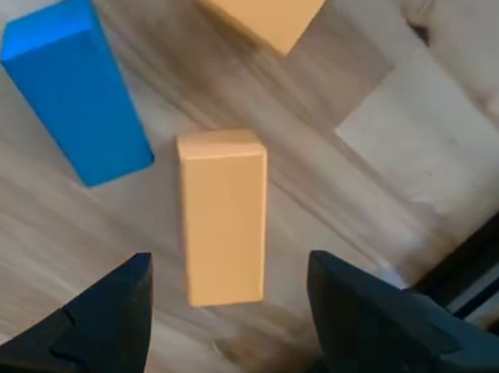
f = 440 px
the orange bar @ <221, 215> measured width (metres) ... 0.029
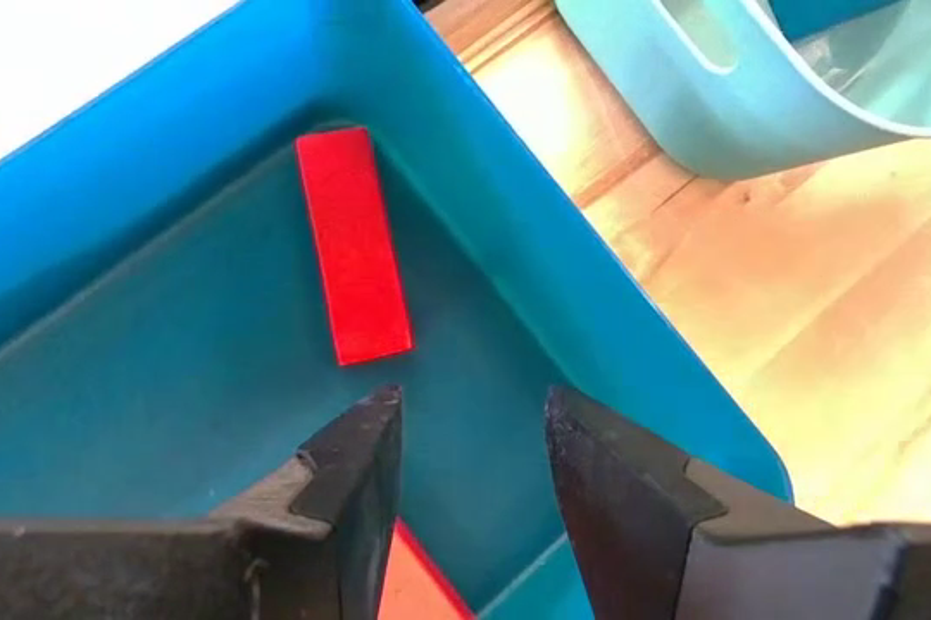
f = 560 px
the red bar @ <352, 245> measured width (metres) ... 0.024
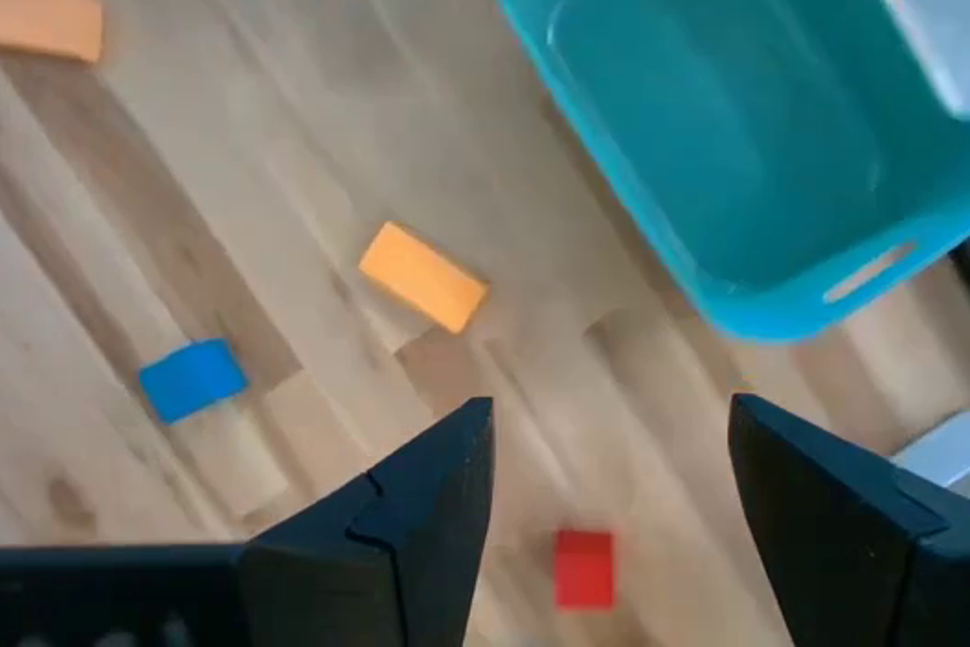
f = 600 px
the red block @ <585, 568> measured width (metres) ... 0.032
